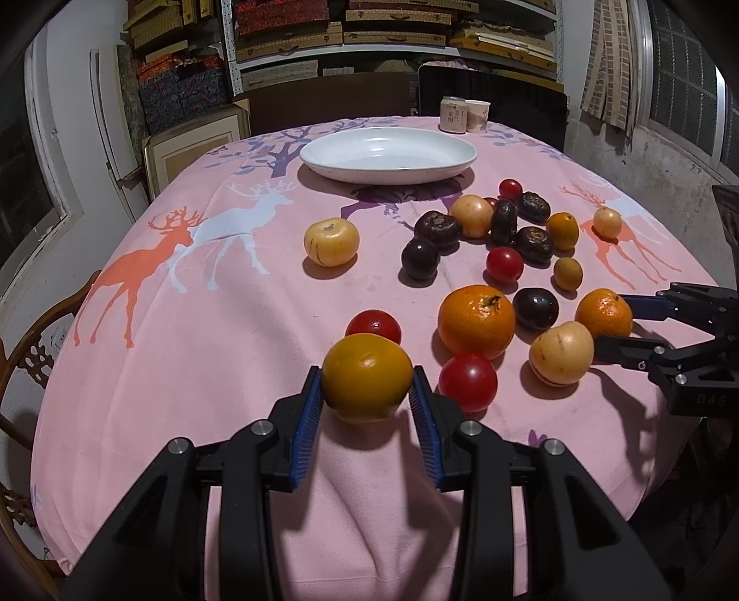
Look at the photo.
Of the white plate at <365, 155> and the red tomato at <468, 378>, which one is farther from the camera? The white plate.
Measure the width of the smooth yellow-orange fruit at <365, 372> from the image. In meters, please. 0.035 meters.
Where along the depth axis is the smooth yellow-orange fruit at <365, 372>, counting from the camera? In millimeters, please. 100 millimeters.
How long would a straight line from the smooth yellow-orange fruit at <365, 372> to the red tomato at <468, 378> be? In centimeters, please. 5.4 centimeters.
